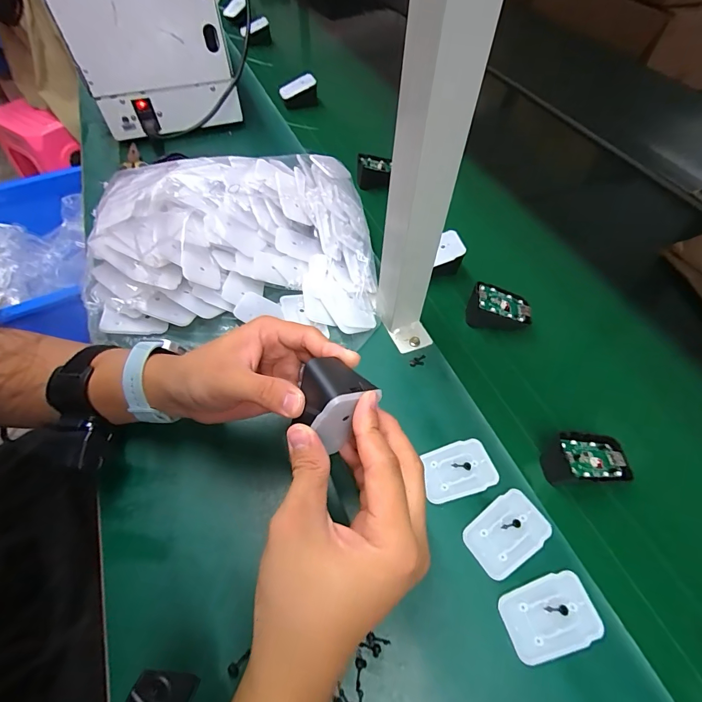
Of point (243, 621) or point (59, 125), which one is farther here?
point (59, 125)

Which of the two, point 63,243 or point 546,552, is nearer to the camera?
point 546,552

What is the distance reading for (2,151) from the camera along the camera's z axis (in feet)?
4.323

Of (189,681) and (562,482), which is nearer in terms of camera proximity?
(189,681)

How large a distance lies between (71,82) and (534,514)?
162.5 centimetres

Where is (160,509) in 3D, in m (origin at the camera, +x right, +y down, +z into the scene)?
(-0.161, 0.133, 0.322)

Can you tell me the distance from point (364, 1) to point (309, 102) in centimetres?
91.5

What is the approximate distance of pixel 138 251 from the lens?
41.5cm

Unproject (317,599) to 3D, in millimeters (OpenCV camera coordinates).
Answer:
(-16, 120, 184)

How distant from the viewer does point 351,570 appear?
184mm

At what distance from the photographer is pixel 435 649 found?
26.9cm

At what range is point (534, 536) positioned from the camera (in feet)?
1.014

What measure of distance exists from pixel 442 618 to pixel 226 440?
23.4 centimetres

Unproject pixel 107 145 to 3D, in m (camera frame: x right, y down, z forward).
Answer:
(-0.396, -0.335, 0.623)

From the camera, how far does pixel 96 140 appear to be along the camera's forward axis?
0.618 metres

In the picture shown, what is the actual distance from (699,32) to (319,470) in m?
1.610

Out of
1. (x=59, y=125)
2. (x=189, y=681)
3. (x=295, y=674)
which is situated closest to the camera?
(x=295, y=674)

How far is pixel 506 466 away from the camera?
34.2 centimetres

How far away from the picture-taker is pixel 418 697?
10.07 inches

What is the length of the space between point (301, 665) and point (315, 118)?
81.3 centimetres

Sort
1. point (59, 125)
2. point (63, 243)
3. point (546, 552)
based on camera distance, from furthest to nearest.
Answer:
point (59, 125) > point (63, 243) > point (546, 552)

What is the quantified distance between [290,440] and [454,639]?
19.2 cm

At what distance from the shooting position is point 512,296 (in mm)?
434
